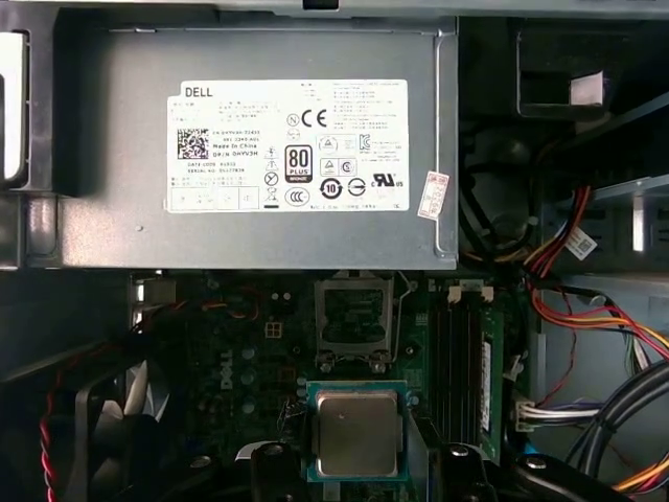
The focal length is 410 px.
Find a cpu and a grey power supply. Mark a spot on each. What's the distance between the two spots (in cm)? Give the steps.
Cpu: pixel (358, 432), depth ~ 15.0 cm
Grey power supply: pixel (261, 147), depth ~ 13.2 cm
Offset in the image plane ~ 10.4 cm
Depth offset = 15.0 - 13.2 = 1.8 cm
Total distance = sqrt(offset in the image plane**2 + depth offset**2) = sqrt(10.4**2 + 1.8**2) = 10.6 cm
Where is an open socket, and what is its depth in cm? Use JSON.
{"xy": [353, 313], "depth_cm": 27.3}
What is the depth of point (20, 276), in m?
0.129
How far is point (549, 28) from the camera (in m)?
0.132
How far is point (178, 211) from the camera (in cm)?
13.2
